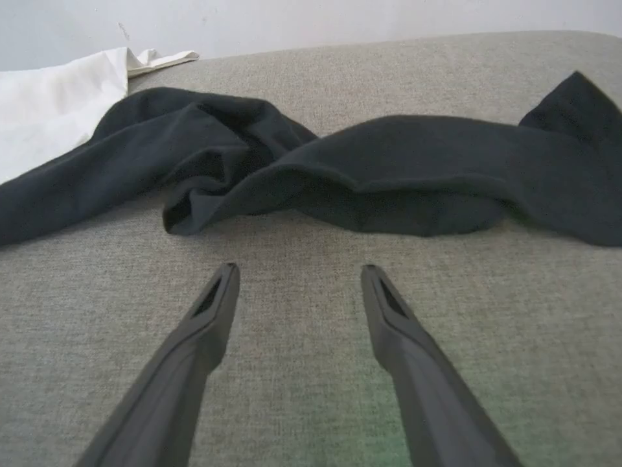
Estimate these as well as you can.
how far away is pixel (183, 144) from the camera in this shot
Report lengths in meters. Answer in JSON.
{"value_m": 0.143}
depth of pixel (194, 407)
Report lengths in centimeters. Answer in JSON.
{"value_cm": 6.9}
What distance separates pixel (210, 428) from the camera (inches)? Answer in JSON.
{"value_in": 4.1}
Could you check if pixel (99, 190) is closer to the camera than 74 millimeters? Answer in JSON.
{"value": false}
